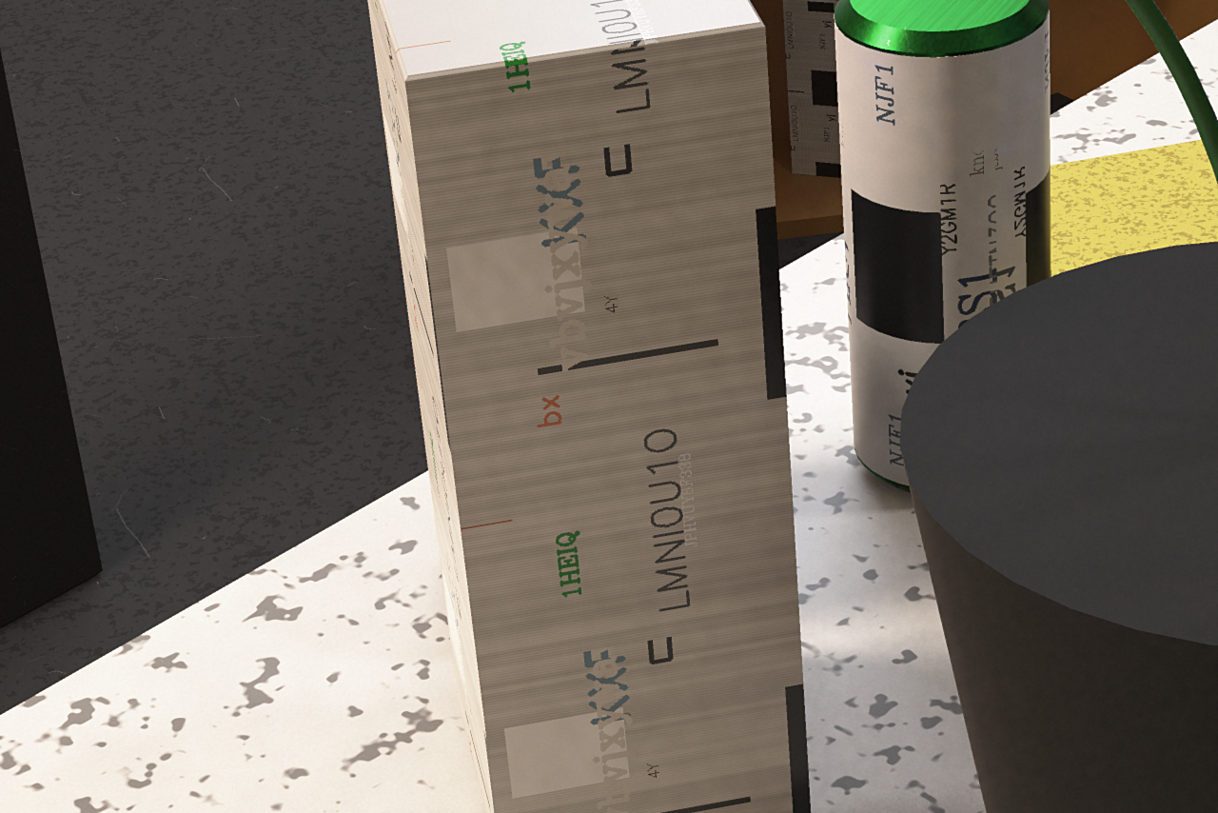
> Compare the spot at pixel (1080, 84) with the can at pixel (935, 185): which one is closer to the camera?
the can at pixel (935, 185)
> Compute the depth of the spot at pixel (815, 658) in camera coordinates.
76 cm
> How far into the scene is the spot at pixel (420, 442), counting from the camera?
236 cm
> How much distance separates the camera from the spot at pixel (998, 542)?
56 cm
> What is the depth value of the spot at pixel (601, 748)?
68 cm
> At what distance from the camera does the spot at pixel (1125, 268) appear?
64 cm
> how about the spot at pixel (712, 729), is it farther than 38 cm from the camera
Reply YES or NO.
YES
